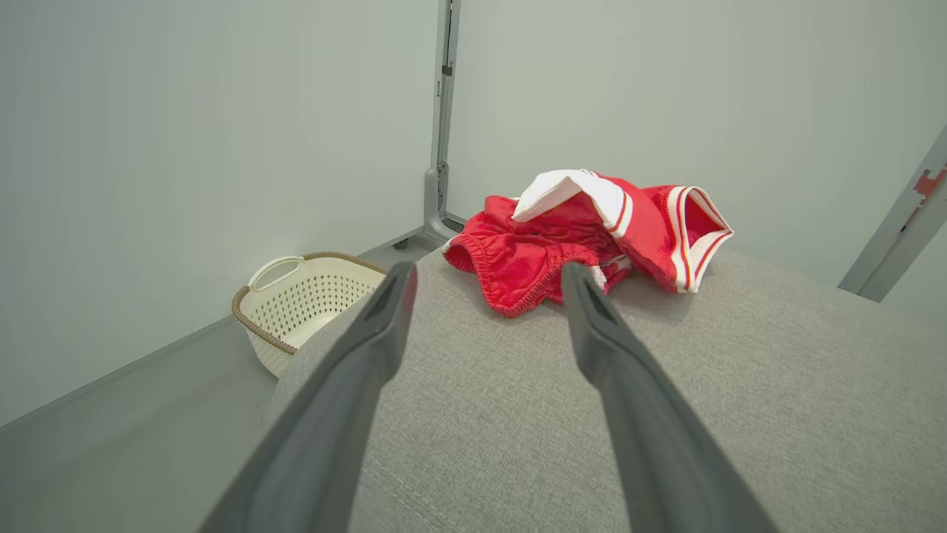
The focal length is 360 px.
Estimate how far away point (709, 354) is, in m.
0.29
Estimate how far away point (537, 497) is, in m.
0.20
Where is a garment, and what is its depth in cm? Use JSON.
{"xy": [593, 220], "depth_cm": 32.7}
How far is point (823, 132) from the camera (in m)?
0.59
